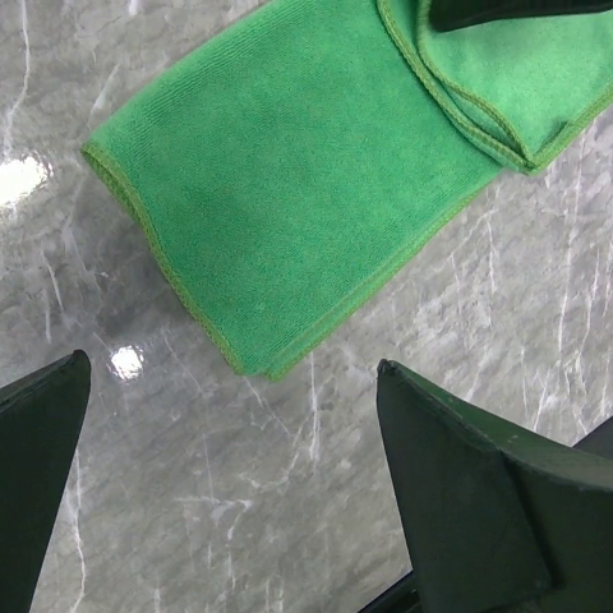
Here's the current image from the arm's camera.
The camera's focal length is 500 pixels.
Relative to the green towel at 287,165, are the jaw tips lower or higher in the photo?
Lower.

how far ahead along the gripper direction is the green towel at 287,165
Approximately 132 millimeters.

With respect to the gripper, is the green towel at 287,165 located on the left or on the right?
Right.

